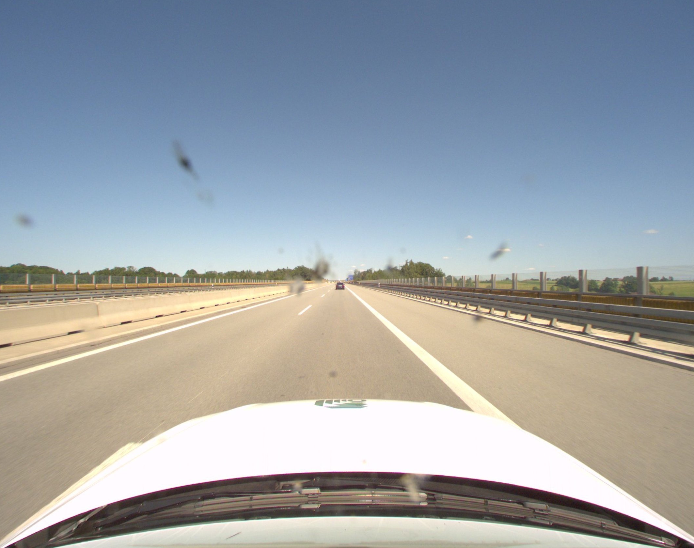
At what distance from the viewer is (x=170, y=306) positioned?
13741 millimetres

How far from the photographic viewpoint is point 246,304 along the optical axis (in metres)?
21.2

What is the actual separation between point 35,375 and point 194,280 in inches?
1806

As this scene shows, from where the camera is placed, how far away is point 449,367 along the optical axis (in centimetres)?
562

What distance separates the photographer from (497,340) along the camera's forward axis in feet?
26.2

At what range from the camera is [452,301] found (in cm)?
2122

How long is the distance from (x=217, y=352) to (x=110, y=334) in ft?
14.9

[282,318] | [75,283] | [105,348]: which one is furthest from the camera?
[75,283]

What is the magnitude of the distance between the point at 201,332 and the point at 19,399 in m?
5.68

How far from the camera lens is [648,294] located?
319 inches

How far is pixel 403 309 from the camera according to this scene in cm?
1668

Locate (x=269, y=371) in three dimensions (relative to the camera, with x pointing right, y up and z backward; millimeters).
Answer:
(-1367, -1684, -5457)

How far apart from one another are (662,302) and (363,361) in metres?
7.51

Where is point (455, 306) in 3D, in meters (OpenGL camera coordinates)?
(5.67, -1.73, -16.92)

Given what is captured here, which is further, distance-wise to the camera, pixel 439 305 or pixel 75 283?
pixel 75 283

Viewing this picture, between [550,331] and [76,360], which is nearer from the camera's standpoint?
[76,360]

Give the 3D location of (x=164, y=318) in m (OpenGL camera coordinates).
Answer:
(-7.49, -1.82, -12.66)

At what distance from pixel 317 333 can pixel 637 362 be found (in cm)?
707

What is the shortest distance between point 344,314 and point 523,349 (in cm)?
860

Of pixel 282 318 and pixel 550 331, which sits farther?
pixel 282 318

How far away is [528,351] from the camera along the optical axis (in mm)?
6793

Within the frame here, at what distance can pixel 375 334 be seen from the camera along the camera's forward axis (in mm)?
9215

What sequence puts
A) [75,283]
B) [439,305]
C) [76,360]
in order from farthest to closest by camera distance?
[75,283] → [439,305] → [76,360]
